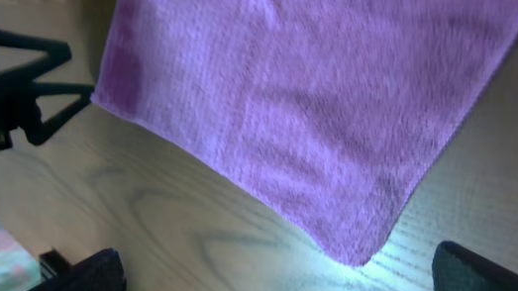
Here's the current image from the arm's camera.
Prompt: What distance lies between the purple microfibre cloth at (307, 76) and the tips of the gripper (millimetres)?
Response: 142mm from the fingertips.

